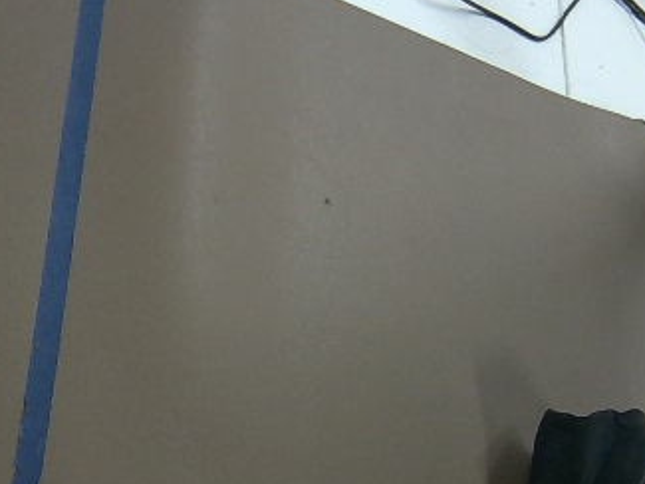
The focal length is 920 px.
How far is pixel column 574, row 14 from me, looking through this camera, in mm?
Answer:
782
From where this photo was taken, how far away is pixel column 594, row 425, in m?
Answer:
0.418
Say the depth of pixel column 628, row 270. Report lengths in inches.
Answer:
20.8
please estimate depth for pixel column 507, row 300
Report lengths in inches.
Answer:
18.4
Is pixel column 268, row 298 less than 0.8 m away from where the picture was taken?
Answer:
yes
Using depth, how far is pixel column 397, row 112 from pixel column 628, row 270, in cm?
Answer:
16.6
